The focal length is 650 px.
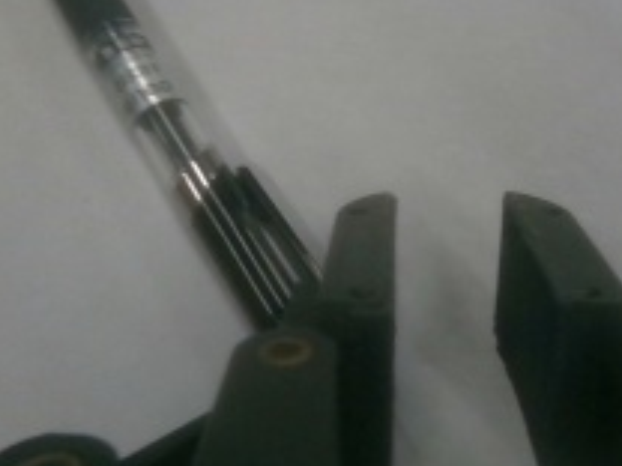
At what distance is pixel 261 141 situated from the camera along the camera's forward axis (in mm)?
132

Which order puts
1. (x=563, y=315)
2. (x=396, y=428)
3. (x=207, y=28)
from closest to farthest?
(x=563, y=315)
(x=396, y=428)
(x=207, y=28)

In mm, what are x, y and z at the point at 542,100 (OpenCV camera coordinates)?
(48, -28, 129)

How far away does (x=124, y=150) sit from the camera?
0.438 ft

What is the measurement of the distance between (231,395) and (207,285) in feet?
0.21

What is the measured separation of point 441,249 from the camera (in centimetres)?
12.4

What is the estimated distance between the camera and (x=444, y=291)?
12.2cm

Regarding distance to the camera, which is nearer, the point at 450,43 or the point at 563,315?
the point at 563,315

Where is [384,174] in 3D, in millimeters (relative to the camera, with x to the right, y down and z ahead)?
(15, -12, 128)

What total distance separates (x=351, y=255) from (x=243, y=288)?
4.1 centimetres

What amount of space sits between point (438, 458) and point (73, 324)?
7.0cm

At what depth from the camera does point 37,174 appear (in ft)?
0.44

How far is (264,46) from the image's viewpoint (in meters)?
0.14

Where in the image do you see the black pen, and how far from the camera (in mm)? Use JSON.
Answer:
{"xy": [148, 91], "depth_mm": 124}

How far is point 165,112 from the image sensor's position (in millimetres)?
124

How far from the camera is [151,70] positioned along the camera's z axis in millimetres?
126

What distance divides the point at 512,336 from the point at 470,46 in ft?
0.23
